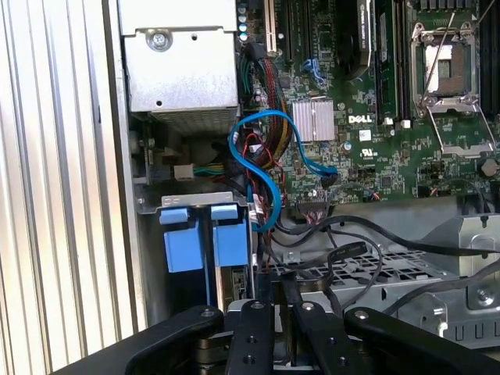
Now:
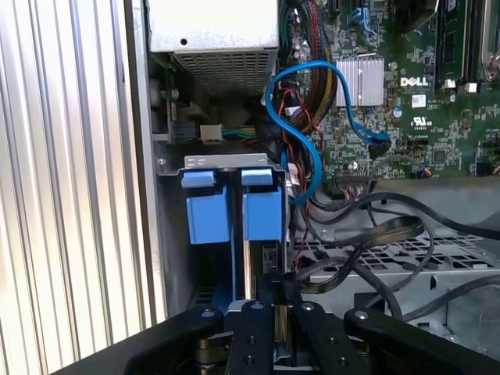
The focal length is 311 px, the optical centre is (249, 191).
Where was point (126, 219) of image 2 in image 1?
[103, 252]
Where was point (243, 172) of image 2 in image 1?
[212, 208]
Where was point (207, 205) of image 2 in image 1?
[182, 237]
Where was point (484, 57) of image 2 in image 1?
[415, 98]
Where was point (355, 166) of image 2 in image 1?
[314, 194]
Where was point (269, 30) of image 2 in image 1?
[230, 93]
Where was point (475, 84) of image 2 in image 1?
[409, 121]
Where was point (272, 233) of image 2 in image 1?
[239, 259]
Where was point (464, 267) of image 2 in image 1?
[409, 279]
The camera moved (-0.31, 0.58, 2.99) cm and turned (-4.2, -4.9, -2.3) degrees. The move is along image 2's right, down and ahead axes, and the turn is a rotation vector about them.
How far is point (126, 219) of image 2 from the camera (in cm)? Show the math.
Match in image 1: (103, 252)
Lens distortion: small
Without the rotation = (103, 252) rotated by (4.2, 4.9, 2.3) degrees = (134, 222)
Parallax in x = 134 − 126 = 8 px, too small to triangulate
Depth by eye ≈ 32.3 cm
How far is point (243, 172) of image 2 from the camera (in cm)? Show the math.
Match in image 1: (212, 208)
Lens distortion: small
Without the rotation = (212, 208) rotated by (4.2, 4.9, 2.3) degrees = (239, 184)
Parallax in y = 184 − 172 = 12 px
Pixels from centre = 184 − 191 = -7 px
Depth = (focal length × move down − pixels from centre × move ahead) ÷ parallax = (311 × 0.58 − (-7) × 2.99) ÷ 12 = (180.38 − (-20.93)) ÷ 12 = 201.31 ÷ 12 = 16.8 cm
